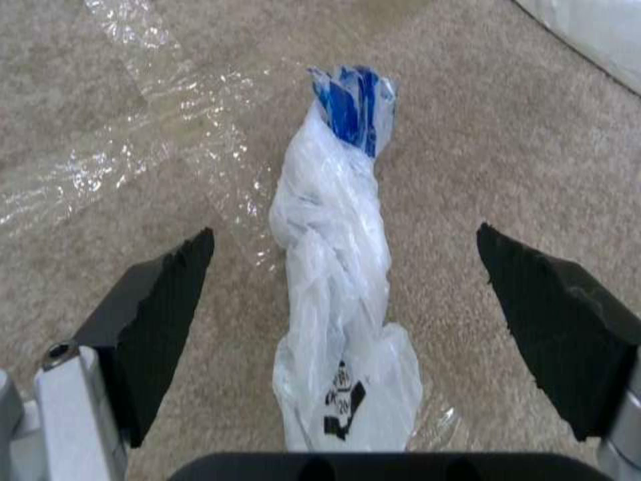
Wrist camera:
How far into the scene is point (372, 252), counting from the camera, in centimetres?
14.7 cm.
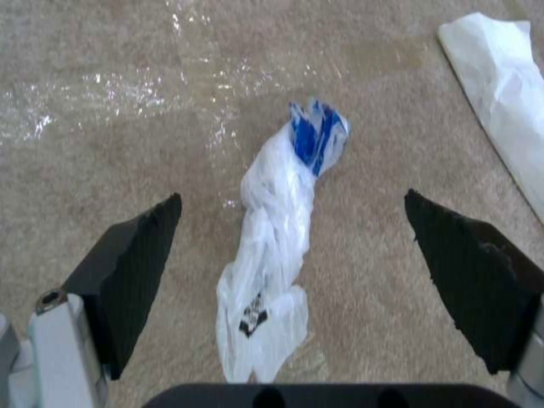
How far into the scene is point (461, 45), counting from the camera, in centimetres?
39.0 cm.
